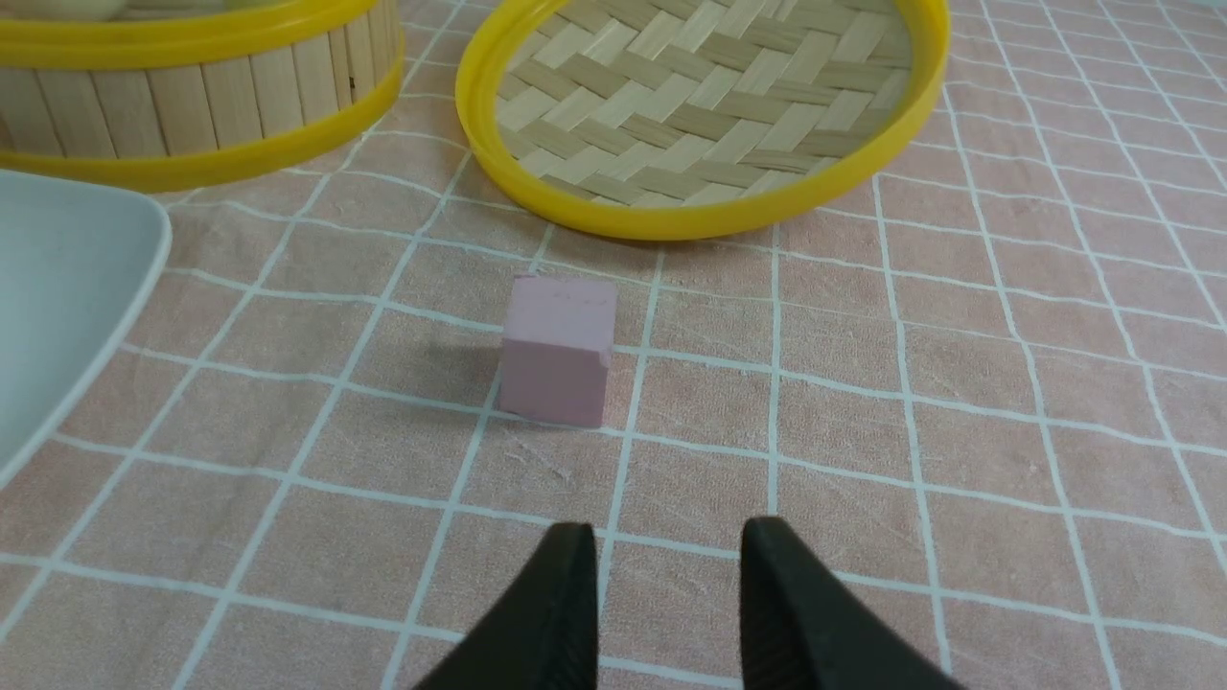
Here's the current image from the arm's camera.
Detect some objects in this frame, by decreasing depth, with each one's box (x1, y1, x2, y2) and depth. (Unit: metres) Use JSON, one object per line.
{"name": "yellow woven basket lid", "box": [496, 0, 913, 208], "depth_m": 0.427}
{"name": "yellow woven basket", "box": [0, 0, 404, 192], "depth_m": 0.339}
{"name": "white plate", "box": [0, 171, 172, 488], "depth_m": 0.307}
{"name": "pink cube", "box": [498, 275, 616, 427], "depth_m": 0.270}

